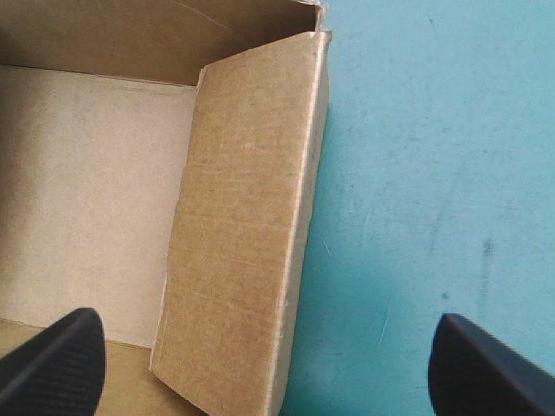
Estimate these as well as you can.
### Estimate the distance between the fingertips and the brown box at (154, 127). A rough figure will do.
approximately 24cm

